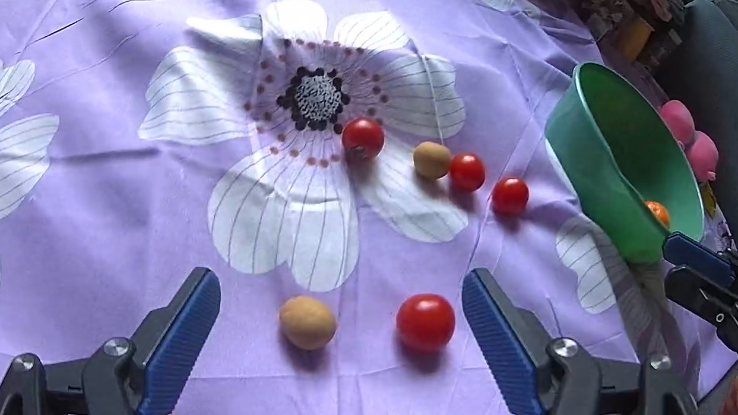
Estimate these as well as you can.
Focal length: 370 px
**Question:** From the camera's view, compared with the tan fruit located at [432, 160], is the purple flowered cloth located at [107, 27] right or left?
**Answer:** Left

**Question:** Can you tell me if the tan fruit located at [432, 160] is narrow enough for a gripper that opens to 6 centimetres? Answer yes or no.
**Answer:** Yes

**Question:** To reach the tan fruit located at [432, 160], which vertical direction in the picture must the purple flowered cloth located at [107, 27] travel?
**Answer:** Down

